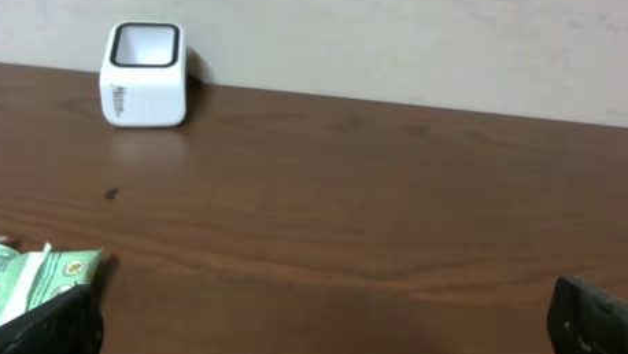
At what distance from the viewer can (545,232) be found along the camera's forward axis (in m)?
0.397

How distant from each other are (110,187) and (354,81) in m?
0.340

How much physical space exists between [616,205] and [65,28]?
0.695 meters

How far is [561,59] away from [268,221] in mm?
445

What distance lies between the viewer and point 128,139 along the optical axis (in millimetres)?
474

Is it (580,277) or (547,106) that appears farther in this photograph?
(547,106)

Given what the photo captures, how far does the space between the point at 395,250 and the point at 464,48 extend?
32.8 cm

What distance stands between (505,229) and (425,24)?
28.7 cm

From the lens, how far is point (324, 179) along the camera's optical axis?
1.445ft

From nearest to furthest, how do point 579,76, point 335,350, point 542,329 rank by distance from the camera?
point 335,350 < point 542,329 < point 579,76

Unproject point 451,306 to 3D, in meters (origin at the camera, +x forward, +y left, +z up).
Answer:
(0.317, -0.097, -0.091)

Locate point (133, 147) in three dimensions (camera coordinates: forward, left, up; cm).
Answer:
(46.1, 18.7, 3.1)

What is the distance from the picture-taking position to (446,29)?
1.813ft

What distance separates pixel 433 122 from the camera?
0.569 meters

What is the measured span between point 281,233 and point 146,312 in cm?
11.8

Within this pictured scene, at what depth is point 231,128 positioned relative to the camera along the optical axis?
1.685 ft

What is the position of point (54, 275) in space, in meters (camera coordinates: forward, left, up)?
(0.279, 0.162, -0.061)

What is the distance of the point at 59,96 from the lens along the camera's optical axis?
0.546 m

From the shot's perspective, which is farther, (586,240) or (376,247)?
(586,240)

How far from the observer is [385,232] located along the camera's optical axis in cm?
37.9

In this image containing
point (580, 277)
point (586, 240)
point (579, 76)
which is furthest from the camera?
point (579, 76)

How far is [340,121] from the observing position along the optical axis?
1.807ft
